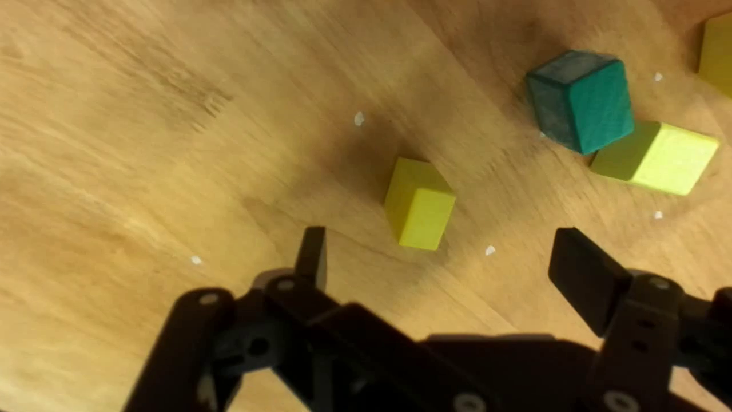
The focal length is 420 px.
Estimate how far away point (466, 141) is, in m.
0.20
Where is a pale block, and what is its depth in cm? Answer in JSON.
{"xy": [674, 158], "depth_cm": 18.8}
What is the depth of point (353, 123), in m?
0.19
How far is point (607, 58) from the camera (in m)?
0.17
